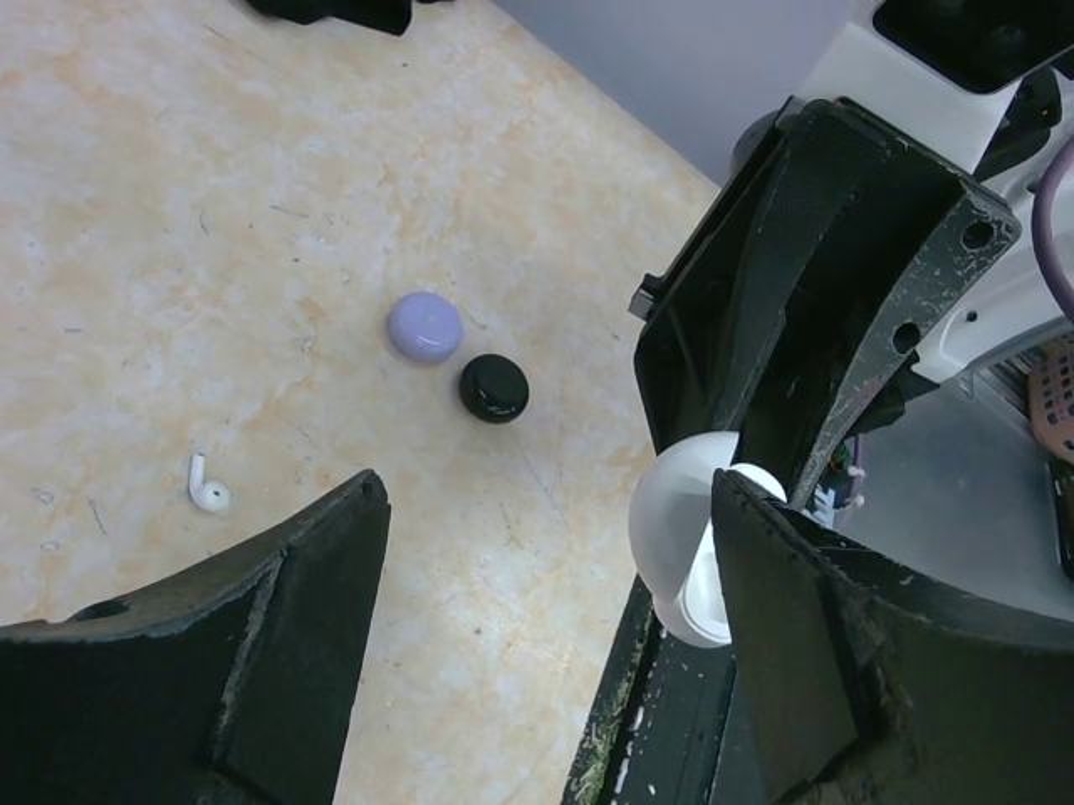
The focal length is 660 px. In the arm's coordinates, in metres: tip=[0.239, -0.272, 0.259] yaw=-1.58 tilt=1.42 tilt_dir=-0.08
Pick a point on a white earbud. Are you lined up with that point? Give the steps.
White earbud: pixel (210, 495)
Going straight down, the gripper lands at: (358, 655)
Gap right in the picture: about -0.089 m
Gap up in the picture: about 0.068 m
Picture right, in the arm's axes = (cos(yaw), sin(yaw)) = (cos(-1.58), sin(-1.58)) = (-0.009, -1.000)
Picture up, in the arm's axes = (-sin(yaw), cos(yaw)) = (1.000, -0.009)
Move = gap right * picture right + gap up * picture up = -0.089 * (-0.009, -1.000) + 0.068 * (1.000, -0.009) = (0.069, 0.088) m
Target = tip + move = (0.239, -0.272) + (0.069, 0.088) = (0.308, -0.184) m
Length of the move = sqrt(0.069^2 + 0.088^2) = 0.112 m
Lined up (within 0.02 m)? 0.112 >= 0.02, so no
